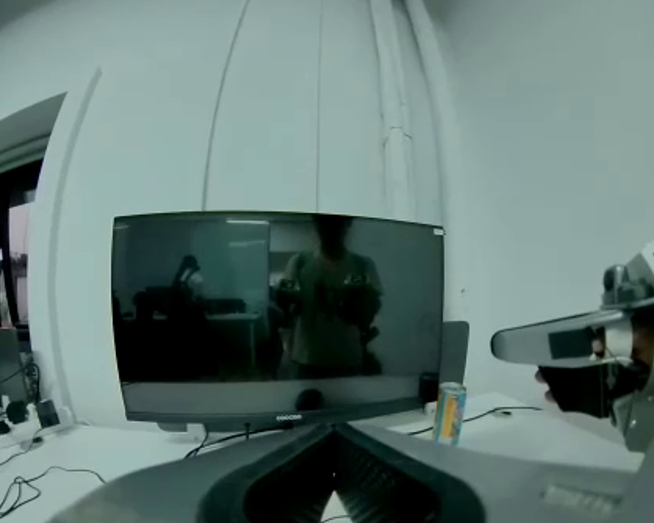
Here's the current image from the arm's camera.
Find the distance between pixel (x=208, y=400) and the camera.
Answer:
32.8 cm
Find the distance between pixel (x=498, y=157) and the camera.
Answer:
76.1 cm
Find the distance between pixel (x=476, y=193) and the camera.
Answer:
77.8 cm
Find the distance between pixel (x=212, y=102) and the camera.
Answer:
60.5 cm
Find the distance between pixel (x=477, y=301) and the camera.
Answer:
73.4 cm
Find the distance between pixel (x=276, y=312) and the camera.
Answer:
36.9 cm
